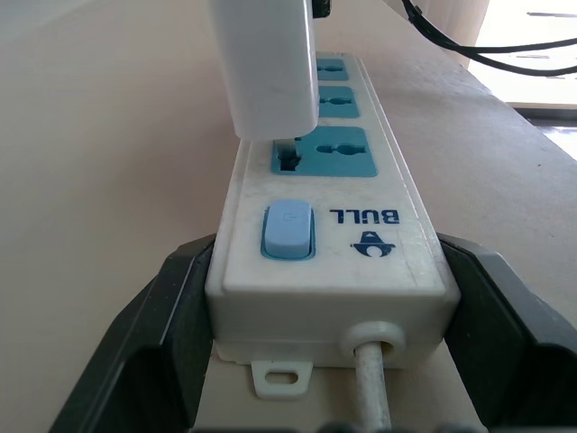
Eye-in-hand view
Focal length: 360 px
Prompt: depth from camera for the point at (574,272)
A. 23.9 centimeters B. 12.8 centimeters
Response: B

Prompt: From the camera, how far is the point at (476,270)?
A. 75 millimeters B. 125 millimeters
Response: A

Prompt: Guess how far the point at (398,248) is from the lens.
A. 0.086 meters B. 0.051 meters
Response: A

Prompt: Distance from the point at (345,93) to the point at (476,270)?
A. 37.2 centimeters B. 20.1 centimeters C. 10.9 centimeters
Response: C

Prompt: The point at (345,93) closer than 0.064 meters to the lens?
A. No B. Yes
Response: A

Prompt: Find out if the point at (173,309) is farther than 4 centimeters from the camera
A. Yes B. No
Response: A

